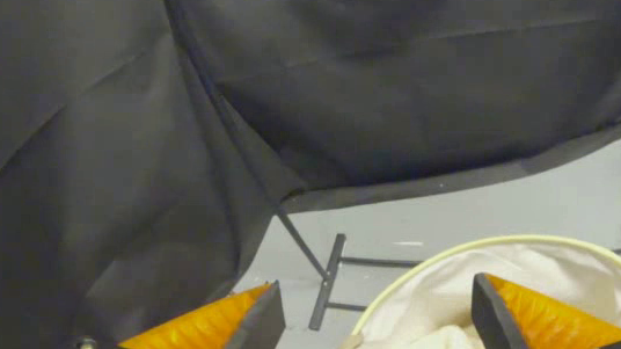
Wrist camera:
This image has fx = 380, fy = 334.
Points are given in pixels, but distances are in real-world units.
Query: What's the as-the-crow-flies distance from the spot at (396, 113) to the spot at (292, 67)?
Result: 30.9 centimeters
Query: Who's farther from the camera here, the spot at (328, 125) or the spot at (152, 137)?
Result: the spot at (328, 125)
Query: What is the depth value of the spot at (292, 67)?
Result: 88.6 centimeters
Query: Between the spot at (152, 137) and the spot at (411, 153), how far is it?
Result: 71.6 centimeters
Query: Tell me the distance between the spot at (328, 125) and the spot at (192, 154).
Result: 38.2 centimeters
